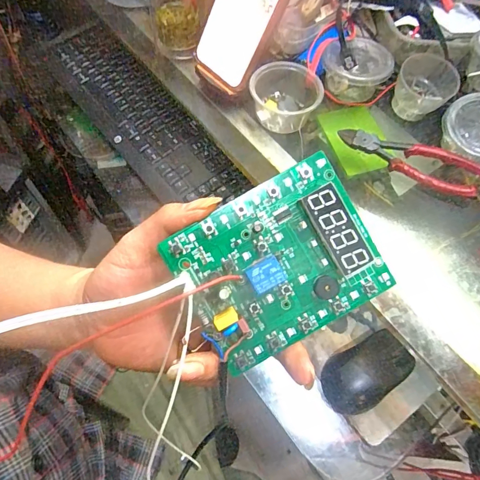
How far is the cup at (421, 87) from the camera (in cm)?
44.4
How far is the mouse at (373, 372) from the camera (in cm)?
41.9
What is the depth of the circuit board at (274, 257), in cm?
22.1
